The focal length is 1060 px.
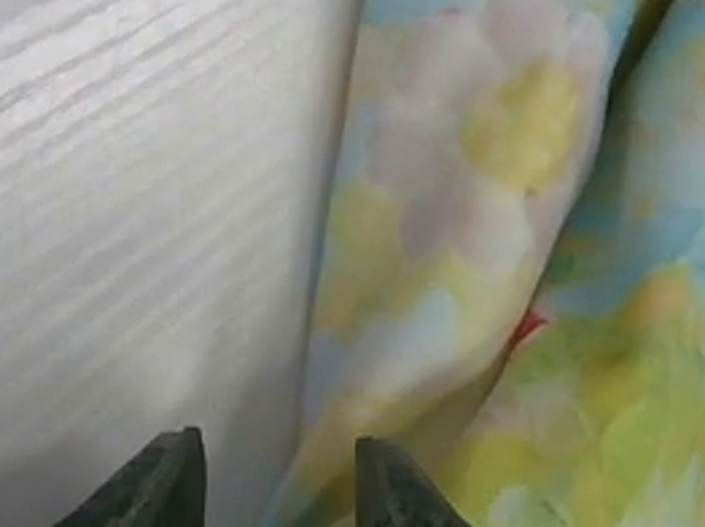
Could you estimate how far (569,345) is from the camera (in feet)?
0.536

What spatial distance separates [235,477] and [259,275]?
0.033 m

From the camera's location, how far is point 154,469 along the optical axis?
0.124m

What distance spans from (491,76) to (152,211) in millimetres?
59

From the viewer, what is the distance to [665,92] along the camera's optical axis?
177mm

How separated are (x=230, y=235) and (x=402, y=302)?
0.099 ft

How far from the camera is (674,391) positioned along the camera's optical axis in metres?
0.159

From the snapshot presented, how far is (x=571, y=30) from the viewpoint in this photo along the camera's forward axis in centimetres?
17.7

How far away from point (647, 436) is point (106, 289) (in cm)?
8.4

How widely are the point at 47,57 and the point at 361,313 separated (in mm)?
61

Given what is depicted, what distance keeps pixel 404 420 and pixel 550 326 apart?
2.8cm

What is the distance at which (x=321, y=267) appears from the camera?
0.175 meters

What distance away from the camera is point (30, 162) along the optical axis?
151mm

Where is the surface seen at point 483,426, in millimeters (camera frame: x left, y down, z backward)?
(-19, 24, -155)

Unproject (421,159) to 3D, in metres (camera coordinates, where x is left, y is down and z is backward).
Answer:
(-0.011, -0.016, -0.172)

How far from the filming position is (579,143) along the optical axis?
0.173m

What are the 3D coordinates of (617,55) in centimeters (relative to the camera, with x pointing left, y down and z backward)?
(-4.6, -3.6, -18.7)

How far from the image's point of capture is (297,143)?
17.7cm
